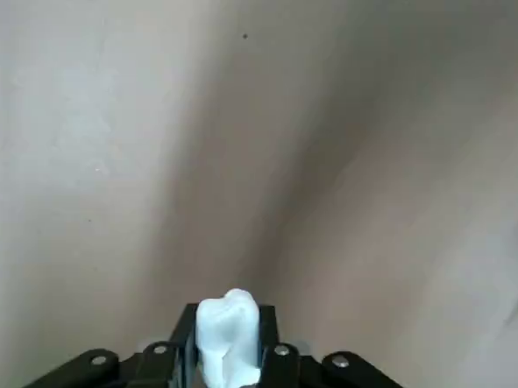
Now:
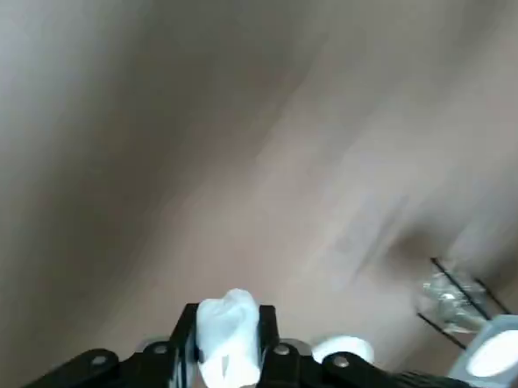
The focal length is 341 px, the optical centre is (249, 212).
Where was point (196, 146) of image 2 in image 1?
[333, 230]
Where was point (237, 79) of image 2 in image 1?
[366, 161]
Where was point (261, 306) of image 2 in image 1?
on the gripper
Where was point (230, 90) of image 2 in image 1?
[360, 173]
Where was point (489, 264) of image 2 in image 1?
out of view
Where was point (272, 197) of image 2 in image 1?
[412, 262]
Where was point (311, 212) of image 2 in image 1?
[455, 269]
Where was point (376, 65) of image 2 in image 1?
[512, 112]
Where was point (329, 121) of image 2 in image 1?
[466, 178]
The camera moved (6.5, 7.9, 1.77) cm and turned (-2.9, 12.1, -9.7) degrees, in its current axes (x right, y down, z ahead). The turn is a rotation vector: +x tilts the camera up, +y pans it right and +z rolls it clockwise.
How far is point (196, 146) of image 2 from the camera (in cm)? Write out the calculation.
Match in image 1: (333, 230)
Lens distortion: small
Corrected for the turn = (333, 230) rotated by (2.9, -12.1, 9.7) degrees = (257, 220)
Disparity in y = 220 - 146 = 74 px
Pixels from centre = 220 - 212 = 8 px
Depth = (focal length · move down - pixels from centre · move ahead) / disparity = (341 · 7.9 - 8 · 1.77) / 74 = (2693.9 - 14.16) / 74 = 2679.74 / 74 = 36.2 cm
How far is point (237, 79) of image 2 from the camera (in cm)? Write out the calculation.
Match in image 1: (366, 161)
Lens distortion: small
Corrected for the turn = (366, 161) rotated by (2.9, -12.1, 9.7) degrees = (299, 160)
Disparity in y = 160 - 79 = 81 px
Pixels from centre = 160 - 212 = -52 px
Depth = (focal length · move down - pixels from centre · move ahead) / disparity = (341 · 7.9 - (-52) · 1.77) / 81 = (2693.9 - (-92.04)) / 81 = 2785.94 / 81 = 34.4 cm
